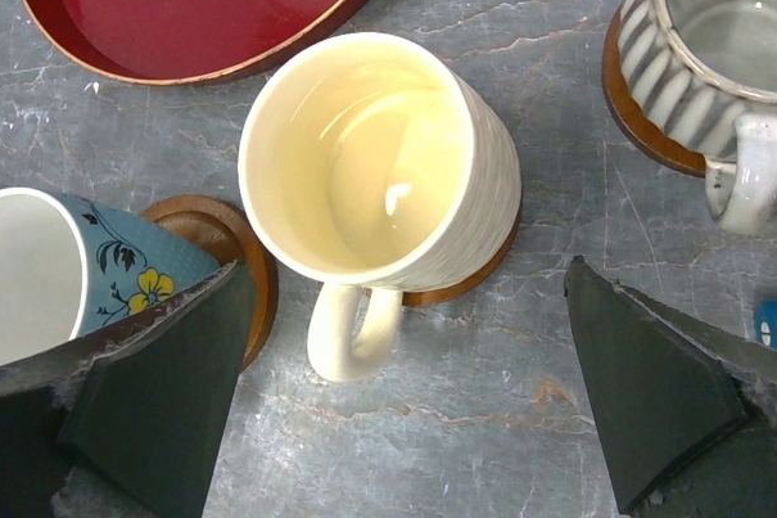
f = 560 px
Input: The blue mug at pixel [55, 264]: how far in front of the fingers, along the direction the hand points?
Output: Close to 5.9 centimeters.
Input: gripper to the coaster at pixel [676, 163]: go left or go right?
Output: The coaster at pixel [676, 163]? right.
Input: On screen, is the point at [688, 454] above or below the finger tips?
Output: The point at [688, 454] appears below the finger tips in the picture.
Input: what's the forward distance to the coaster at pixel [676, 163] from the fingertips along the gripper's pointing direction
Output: 9.1 centimeters more.
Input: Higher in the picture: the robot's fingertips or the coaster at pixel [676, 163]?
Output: In the picture, the coaster at pixel [676, 163] appears higher than the robot's fingertips.
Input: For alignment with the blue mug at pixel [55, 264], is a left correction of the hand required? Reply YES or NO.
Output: YES
